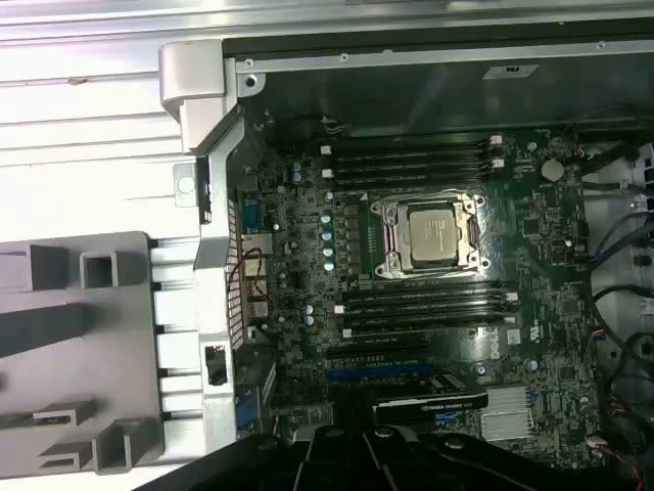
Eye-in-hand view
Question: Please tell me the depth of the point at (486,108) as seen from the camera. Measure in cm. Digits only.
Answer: 31.5

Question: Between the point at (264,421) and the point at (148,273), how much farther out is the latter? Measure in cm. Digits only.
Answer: 11.0

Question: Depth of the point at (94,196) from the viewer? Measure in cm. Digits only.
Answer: 37.4

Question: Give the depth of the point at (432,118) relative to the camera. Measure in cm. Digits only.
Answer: 33.1

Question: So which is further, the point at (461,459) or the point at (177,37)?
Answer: point at (177,37)

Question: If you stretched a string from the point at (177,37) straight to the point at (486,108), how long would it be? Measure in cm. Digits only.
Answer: 28.9

